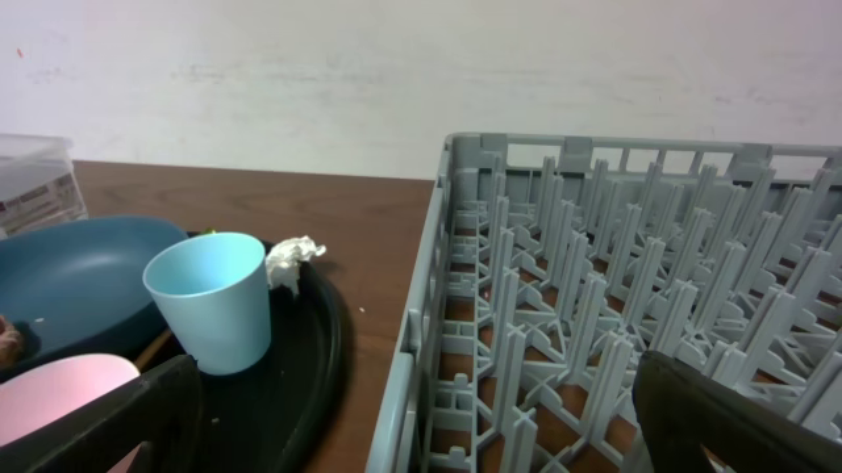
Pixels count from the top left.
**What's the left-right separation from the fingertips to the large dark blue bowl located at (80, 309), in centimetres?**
Left 29.6 centimetres.

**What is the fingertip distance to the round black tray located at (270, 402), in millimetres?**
235 millimetres.

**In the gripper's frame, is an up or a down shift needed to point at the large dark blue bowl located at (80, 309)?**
Down.

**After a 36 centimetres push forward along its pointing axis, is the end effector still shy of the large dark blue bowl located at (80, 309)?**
No.

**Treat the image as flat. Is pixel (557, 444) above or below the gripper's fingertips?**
Below.

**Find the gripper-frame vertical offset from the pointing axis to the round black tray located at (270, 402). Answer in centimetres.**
Down 15.5 centimetres.

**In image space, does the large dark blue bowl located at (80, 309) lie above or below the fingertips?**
Above.

